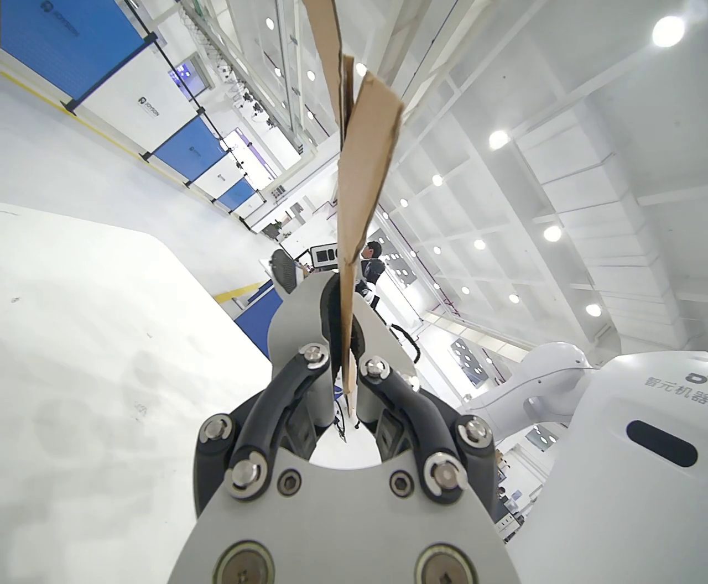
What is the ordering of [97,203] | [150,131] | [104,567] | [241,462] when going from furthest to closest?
[150,131] > [97,203] > [104,567] > [241,462]

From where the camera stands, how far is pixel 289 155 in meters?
6.315

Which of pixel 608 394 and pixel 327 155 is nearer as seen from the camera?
pixel 608 394

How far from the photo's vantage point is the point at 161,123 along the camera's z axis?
10.490 feet

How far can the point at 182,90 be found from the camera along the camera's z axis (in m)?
3.123

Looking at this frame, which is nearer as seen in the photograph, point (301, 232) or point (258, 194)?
point (258, 194)

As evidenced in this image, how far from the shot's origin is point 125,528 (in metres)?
0.190

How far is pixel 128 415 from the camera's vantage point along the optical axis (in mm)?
266

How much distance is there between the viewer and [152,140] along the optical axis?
3290 millimetres

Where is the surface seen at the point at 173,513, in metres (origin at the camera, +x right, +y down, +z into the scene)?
(-0.161, 0.202, 0.234)

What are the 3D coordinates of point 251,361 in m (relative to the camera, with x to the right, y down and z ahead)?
(-0.216, 0.146, 0.612)

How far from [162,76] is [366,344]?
4187 millimetres

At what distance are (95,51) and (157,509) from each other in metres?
3.649

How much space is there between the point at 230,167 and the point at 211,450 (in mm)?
5670

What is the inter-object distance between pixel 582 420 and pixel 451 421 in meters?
0.397

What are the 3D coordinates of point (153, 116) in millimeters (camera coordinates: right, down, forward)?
(-2335, -2224, 3053)

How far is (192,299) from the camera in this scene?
57.2cm

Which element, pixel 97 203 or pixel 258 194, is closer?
pixel 97 203

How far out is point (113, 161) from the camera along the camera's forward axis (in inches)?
98.76

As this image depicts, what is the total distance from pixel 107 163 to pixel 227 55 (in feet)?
16.073

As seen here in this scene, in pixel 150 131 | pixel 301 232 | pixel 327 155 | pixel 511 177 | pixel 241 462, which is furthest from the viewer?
pixel 301 232

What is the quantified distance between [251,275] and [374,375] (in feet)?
15.007

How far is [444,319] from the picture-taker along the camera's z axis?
7.370 meters
